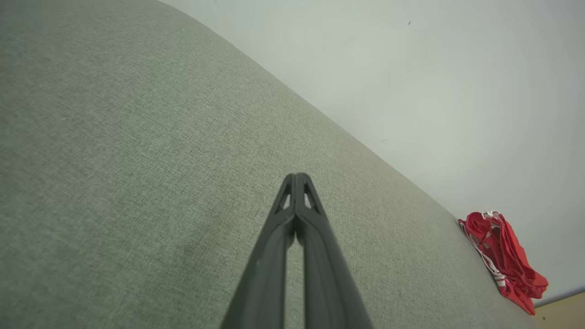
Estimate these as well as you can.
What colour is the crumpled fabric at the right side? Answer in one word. Red
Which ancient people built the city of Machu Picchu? The Incas
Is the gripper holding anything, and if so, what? No, the gripper isn't holding anything.
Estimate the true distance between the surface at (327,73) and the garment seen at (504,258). Best guess: 55 centimetres.
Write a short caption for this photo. Gripper above a mostly bare surface
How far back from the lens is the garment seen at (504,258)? Close to 41 centimetres.
